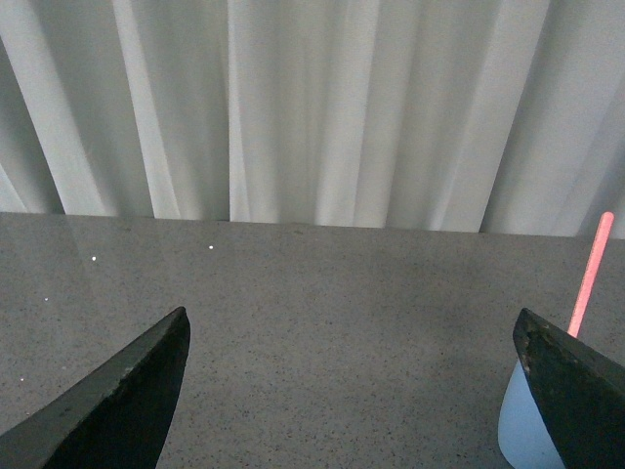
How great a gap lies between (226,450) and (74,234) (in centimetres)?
47.4

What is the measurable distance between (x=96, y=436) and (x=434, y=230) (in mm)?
660

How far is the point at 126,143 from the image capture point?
631 millimetres

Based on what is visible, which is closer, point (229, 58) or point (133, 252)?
point (229, 58)

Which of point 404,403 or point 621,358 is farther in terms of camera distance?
point 621,358

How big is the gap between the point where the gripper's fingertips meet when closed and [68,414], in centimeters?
6.3

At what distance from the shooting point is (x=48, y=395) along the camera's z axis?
383mm

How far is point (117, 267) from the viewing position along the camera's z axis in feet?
1.844

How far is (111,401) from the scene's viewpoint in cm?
6.7

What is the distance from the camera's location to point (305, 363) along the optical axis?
0.425 meters

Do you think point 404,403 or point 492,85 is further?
point 492,85

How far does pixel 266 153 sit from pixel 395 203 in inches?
9.07

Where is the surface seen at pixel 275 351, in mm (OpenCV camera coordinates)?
(-41, 125, 439)

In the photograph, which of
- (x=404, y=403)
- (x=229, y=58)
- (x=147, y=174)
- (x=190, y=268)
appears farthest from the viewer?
(x=147, y=174)

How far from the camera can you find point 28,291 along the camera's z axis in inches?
20.14

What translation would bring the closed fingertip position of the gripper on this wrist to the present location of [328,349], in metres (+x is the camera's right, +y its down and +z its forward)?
(0.010, 0.103, 0.342)

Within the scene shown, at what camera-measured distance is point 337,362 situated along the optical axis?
0.428 meters

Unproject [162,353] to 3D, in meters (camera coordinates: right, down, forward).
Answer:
(-0.032, 0.024, 0.082)

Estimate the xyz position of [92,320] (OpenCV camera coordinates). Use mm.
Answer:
(-267, 98, 469)

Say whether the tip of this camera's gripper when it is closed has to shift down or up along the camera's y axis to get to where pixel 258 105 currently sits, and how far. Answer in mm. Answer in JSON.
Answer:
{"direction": "up", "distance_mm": 214}

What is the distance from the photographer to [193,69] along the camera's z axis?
1.833 ft

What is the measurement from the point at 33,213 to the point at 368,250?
595mm

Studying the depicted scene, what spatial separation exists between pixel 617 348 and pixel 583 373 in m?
0.498

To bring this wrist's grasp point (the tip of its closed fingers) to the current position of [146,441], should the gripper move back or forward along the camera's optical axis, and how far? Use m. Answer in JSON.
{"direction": "back", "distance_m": 0.023}

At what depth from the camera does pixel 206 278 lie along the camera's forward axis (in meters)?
0.546

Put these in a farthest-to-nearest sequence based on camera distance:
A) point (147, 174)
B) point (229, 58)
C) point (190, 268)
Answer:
point (147, 174) → point (190, 268) → point (229, 58)

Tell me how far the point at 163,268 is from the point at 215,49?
0.322 meters
